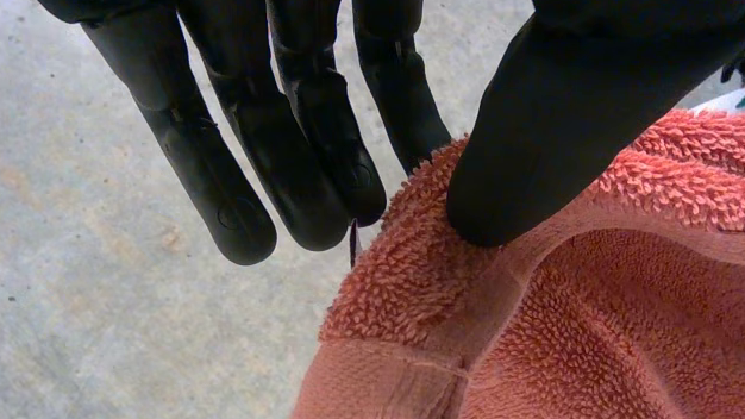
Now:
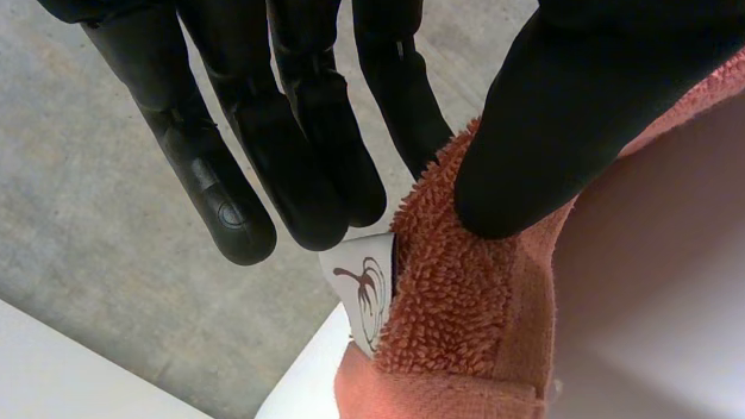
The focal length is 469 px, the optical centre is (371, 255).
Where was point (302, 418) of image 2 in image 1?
out of view
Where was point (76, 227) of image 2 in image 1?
[90, 387]
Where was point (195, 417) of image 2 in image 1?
out of view
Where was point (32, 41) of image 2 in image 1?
[109, 230]
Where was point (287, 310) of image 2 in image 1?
out of view
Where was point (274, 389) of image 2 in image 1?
out of view
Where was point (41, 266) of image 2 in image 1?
[45, 418]
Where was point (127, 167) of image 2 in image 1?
[152, 340]
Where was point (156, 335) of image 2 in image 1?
out of view
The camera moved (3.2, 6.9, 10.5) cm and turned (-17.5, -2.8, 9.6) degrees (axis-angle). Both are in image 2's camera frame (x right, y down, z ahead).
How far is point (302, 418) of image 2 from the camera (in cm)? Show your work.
Same point in image 1: out of view, so can't triangulate
Estimated depth ~ 50.8 cm
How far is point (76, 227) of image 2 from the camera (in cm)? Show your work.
Same point in image 1: (90, 387)
Lens distortion: small
With the camera's turn undone = (90, 387) rotated by (17.5, 2.8, -9.6) degrees = (145, 279)
Shift in x = 145 - 76 = 69 px
Pixels from centre = 145 - 371 = -226 px
Depth = (focal length * move right - pixels from centre * move ahead) / shift = (469 * 3.2 - (-226) * 10.5) / 69 = (1500.8 - (-2373)) / 69 = 3873.8 / 69 = 56.1 cm
